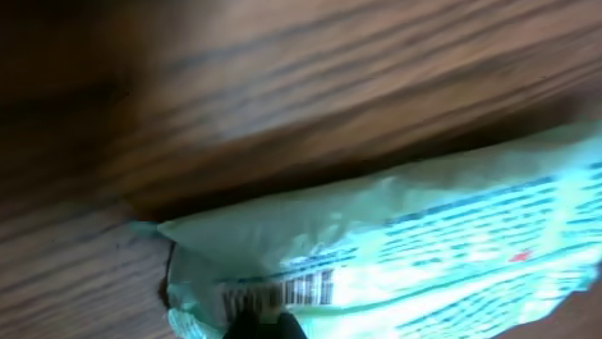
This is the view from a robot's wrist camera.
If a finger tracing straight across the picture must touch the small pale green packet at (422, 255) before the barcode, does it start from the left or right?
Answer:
Right
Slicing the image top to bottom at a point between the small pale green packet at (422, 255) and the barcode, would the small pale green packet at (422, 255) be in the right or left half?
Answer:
Right
